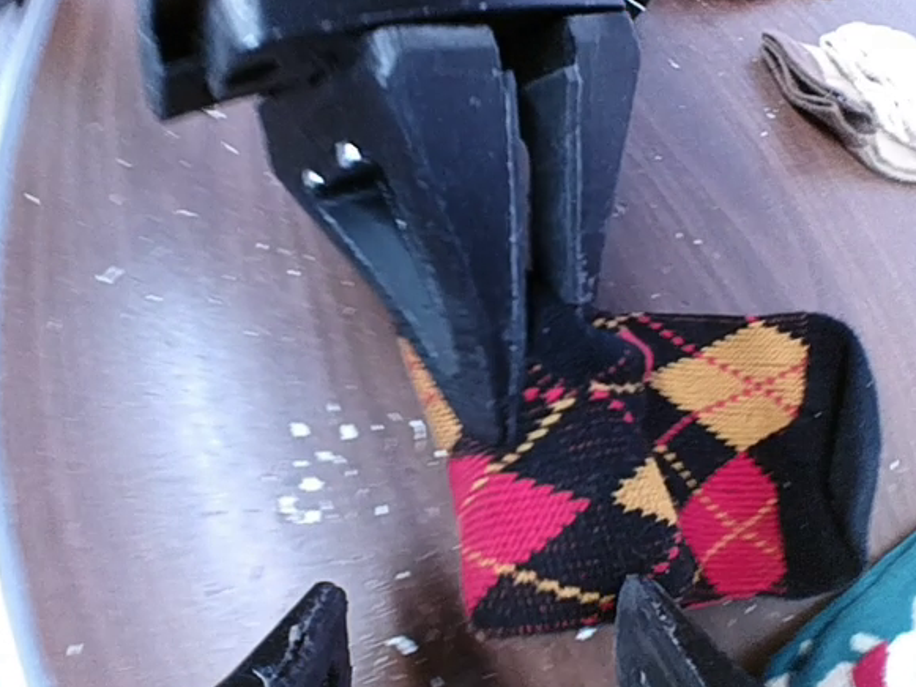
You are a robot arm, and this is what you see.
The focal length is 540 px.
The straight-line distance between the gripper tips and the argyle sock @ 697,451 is 7 cm.
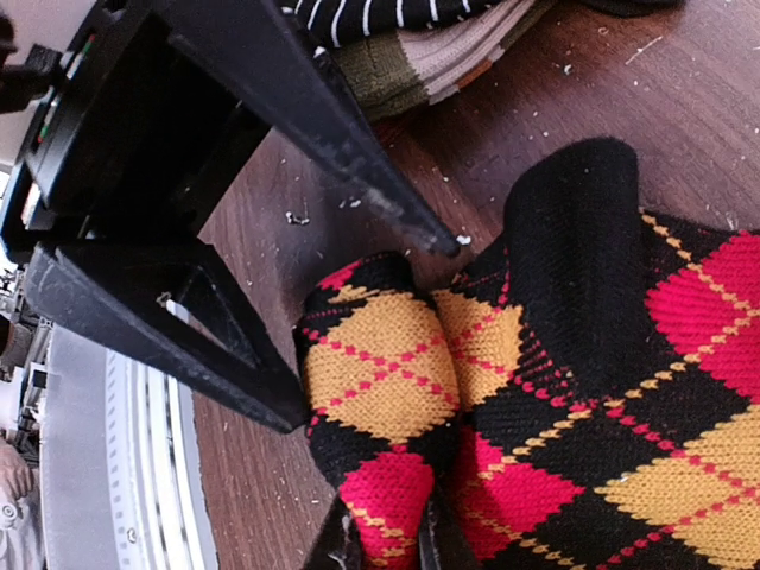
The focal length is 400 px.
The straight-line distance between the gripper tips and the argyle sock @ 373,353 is 4 cm.
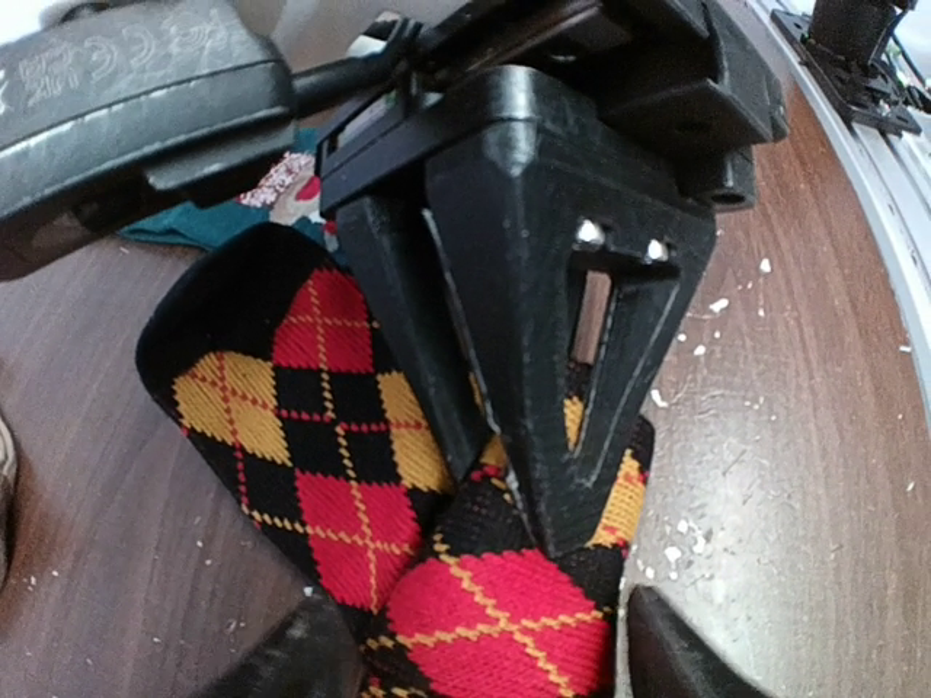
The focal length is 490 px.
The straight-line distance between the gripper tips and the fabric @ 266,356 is 10 cm.
